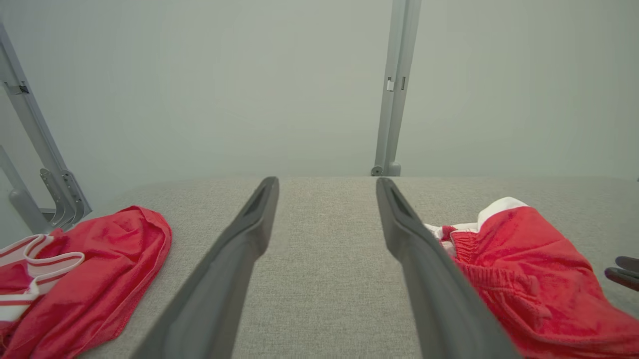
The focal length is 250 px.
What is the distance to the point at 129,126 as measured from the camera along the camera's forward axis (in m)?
0.676

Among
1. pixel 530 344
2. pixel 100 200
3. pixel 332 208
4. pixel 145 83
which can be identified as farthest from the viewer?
pixel 100 200

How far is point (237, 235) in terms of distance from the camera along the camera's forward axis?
0.074 metres

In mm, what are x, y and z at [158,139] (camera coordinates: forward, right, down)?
(697, -468, -92)

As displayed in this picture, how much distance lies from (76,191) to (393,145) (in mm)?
1026

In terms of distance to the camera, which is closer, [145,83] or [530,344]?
[530,344]

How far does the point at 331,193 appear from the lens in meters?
0.386

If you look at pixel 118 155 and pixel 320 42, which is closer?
pixel 320 42

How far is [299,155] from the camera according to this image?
73.3 cm

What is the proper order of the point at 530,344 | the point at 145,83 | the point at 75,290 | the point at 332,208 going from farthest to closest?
the point at 145,83 > the point at 332,208 > the point at 75,290 > the point at 530,344

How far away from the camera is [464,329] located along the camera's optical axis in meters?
0.051

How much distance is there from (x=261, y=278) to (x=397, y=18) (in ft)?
2.056

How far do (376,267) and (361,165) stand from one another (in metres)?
0.519

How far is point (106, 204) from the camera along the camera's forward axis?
1.289ft

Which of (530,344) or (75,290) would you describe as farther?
(75,290)

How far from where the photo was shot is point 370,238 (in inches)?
11.46

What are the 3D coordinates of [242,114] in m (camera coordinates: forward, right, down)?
(0.670, -0.213, -0.158)

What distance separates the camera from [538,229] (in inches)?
9.39

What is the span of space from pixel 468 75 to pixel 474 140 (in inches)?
7.89

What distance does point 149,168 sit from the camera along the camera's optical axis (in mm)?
739

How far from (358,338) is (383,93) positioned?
0.595m

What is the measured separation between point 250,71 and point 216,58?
0.280 ft

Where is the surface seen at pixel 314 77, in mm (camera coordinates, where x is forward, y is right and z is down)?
(630, -15, -245)
